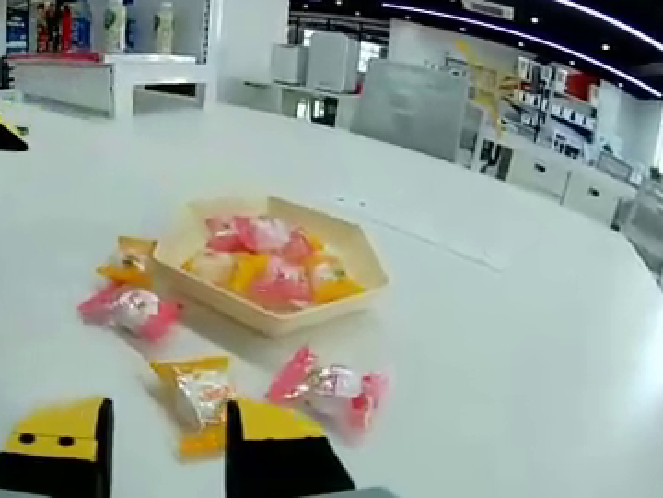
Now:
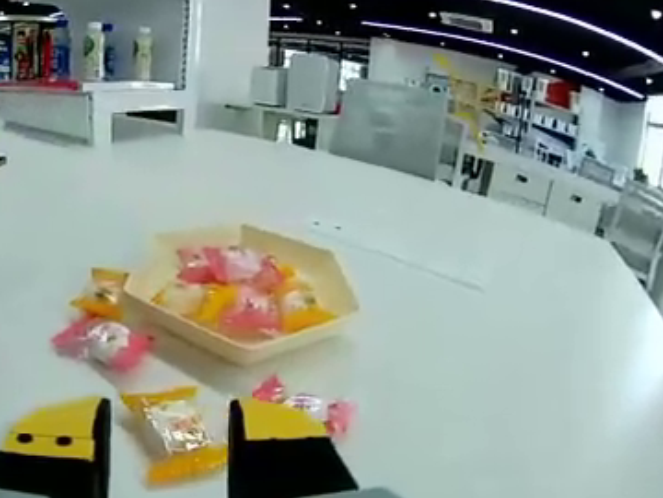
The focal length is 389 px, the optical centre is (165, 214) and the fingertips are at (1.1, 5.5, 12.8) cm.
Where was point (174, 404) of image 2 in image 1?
[206, 373]
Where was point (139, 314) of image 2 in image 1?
[168, 282]
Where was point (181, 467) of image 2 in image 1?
[214, 439]
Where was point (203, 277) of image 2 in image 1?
[232, 246]
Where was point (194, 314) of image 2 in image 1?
[225, 282]
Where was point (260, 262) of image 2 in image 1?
[289, 233]
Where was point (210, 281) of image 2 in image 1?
[240, 250]
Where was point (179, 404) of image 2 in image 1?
[211, 373]
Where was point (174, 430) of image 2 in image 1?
[207, 400]
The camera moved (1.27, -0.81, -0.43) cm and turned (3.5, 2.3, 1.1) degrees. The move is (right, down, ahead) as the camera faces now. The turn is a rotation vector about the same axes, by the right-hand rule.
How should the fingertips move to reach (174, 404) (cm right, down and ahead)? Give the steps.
Same point in image 1: (206, 373)
Lens distortion: too large to triangulate
Depth by eye ≈ 20.9 cm
Right of the camera ≈ 0.5 cm
Down from the camera ≈ 11.2 cm
Offset = (right, down, depth) − fingertips = (0.5, 11.2, 20.9) − (1.1, 5.5, 12.8) = (-0.6, 5.7, 8.1) cm
Between the fingers? no
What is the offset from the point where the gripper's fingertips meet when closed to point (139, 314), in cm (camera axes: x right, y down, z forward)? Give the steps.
Same point in image 1: (168, 282)
Lens distortion: too large to triangulate
Depth by eye ≈ 31.3 cm
Right of the camera ≈ -2.2 cm
Down from the camera ≈ 8.3 cm
Offset = (right, down, depth) − fingertips = (-2.2, 8.3, 31.3) − (1.1, 5.5, 12.8) = (-3.3, 2.8, 18.5) cm
Between the fingers? no
